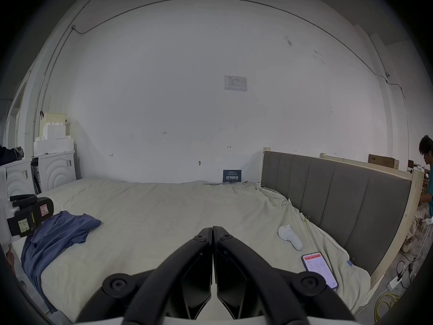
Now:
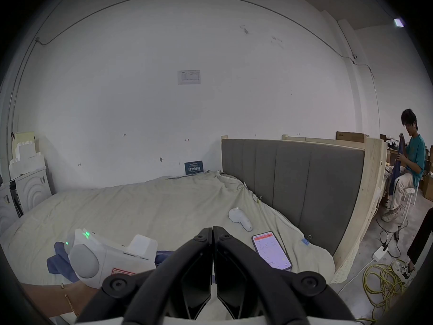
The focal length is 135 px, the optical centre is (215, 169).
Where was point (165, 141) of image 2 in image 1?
[206, 145]
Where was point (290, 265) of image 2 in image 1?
[337, 285]
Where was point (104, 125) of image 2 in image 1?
[144, 120]
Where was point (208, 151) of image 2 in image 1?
[249, 161]
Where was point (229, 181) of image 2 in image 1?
[272, 195]
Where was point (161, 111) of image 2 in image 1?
[205, 114]
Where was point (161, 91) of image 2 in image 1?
[206, 94]
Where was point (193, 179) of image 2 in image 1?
[232, 188]
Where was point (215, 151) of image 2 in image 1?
[255, 162]
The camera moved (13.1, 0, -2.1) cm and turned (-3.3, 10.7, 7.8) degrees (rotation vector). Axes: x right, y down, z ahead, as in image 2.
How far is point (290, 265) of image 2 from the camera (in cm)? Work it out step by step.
Same point in image 1: (337, 285)
Lens distortion: too large to triangulate
Depth by eye ~ 26.8 cm
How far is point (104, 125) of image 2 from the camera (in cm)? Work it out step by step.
Same point in image 1: (144, 120)
Lens distortion: too large to triangulate
Depth by eye ~ 98.2 cm
